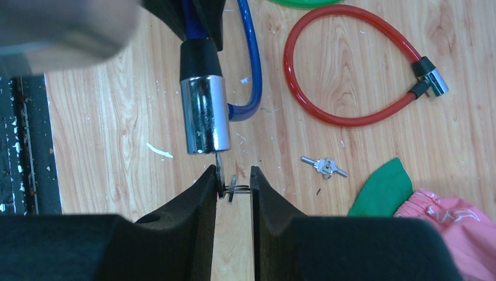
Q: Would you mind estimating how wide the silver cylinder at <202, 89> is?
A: roughly 0.9 inches
